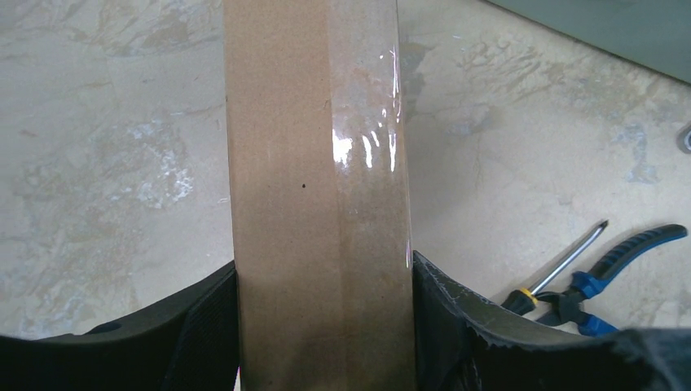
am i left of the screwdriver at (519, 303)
Yes.
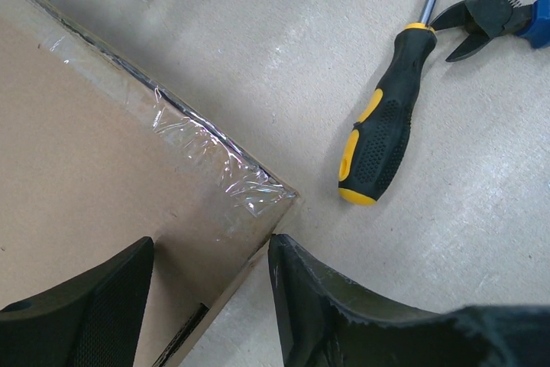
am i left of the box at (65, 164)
No.
